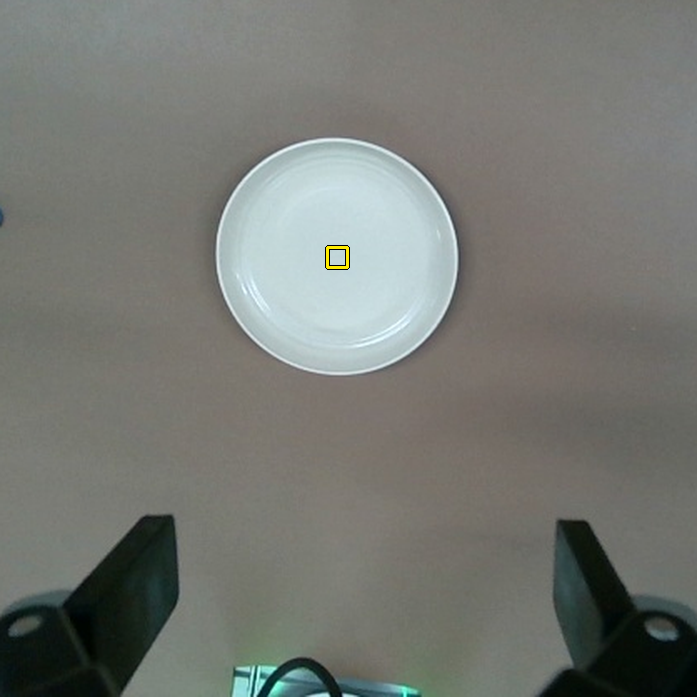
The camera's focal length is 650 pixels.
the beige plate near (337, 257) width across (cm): 19.9
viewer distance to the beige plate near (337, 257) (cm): 55.1
